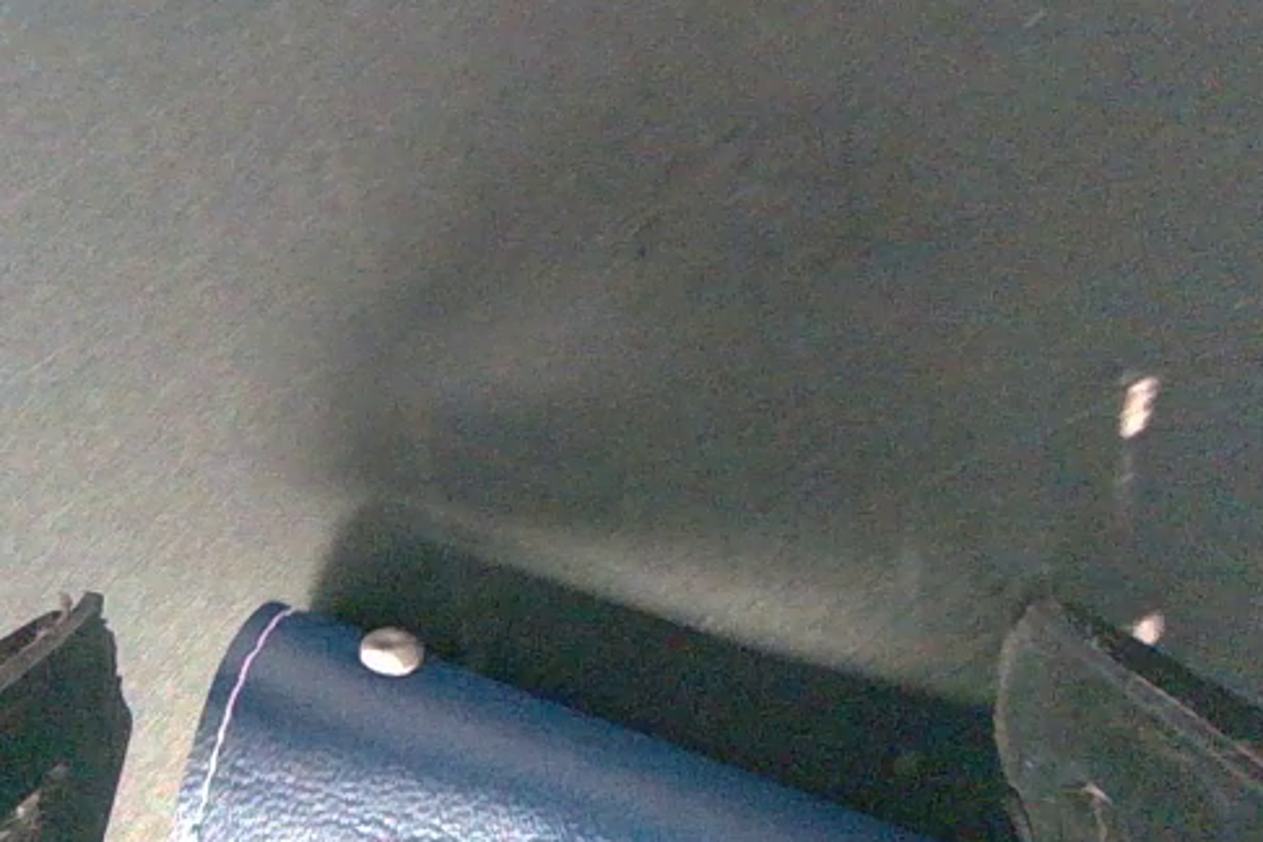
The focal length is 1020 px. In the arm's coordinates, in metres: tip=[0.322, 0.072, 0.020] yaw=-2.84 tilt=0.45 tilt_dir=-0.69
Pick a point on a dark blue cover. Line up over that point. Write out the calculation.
Dark blue cover: pixel (352, 796)
Going straight down, the gripper lands at: (595, 603)
Offset right in the picture ≈ -0.019 m
Offset up in the picture ≈ -0.013 m
Picture right, in the arm's axes = (cos(yaw), sin(yaw)) = (cos(-2.84), sin(-2.84)) = (-0.955, -0.297)
Picture up, in the arm's axes = (-sin(yaw), cos(yaw)) = (0.297, -0.955)
Move = offset right × picture right + offset up × picture up = -0.019 × (-0.955, -0.297) + (-0.013) × (0.297, -0.955) = (0.014, 0.018) m
Goal = tip + move = (0.322, 0.072) + (0.014, 0.018) = (0.336, 0.090) m
Length of the move = √(0.014² + 0.018²) = 0.023 m
Lined up already (within 0.02 m)? 0.023 ≥ 0.02, so no
